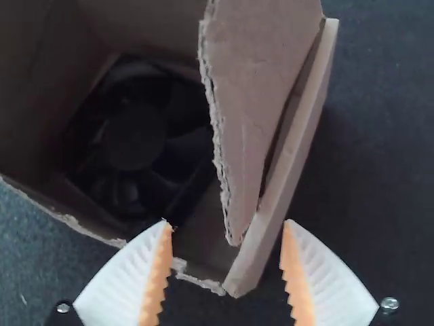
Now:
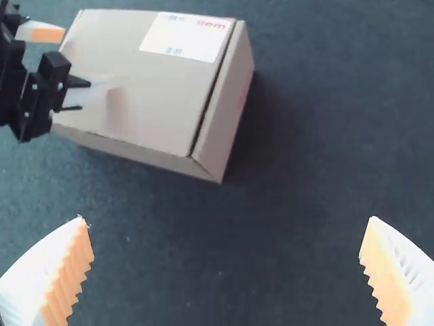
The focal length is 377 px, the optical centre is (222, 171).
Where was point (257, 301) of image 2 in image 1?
out of view
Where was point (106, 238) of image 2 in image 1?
out of view
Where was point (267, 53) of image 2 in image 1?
[343, 77]
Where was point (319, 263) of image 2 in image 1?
out of view
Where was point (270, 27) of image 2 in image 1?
[346, 37]
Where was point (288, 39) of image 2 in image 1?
[373, 58]
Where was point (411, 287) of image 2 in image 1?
on the gripper
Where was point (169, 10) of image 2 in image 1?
out of view
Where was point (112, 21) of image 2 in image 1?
out of view
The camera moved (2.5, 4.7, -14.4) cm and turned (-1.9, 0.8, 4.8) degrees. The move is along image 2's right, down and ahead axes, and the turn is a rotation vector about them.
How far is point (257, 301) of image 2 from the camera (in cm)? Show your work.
Match in image 1: out of view, so can't triangulate
Estimated depth ≈ 32.0 cm
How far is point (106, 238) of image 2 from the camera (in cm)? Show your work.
Match in image 1: out of view, so can't triangulate
Estimated depth ≈ 35.9 cm
